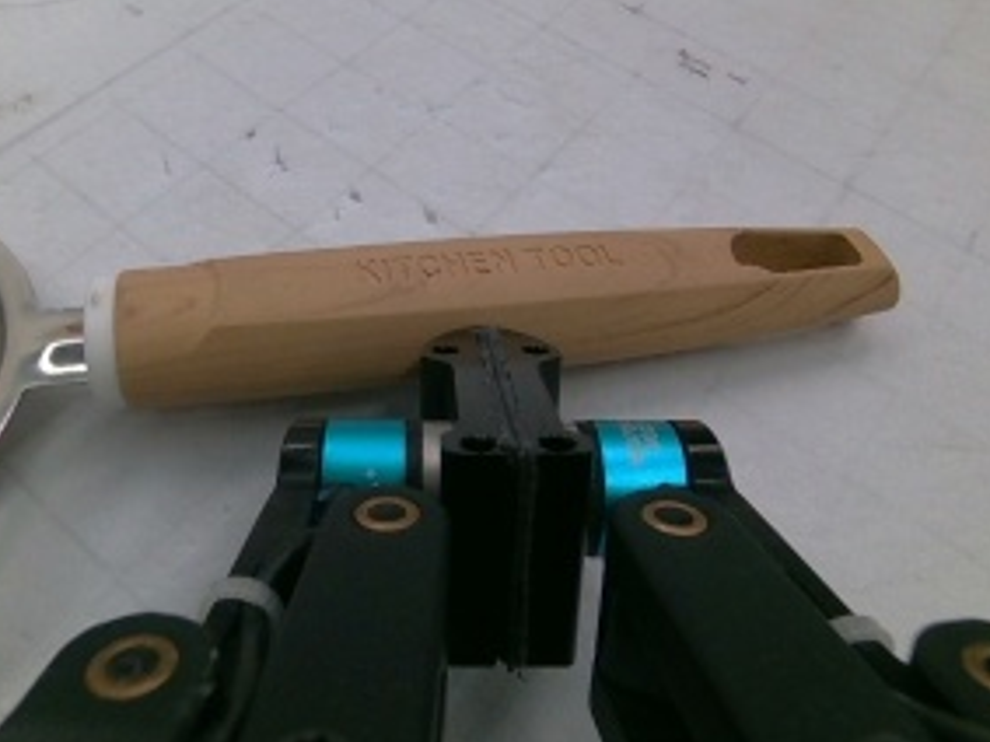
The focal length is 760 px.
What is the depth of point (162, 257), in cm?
13.0
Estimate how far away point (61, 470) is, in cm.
10.9
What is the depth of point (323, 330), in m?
0.10
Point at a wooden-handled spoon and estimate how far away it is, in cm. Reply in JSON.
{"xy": [491, 302], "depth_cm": 9.6}
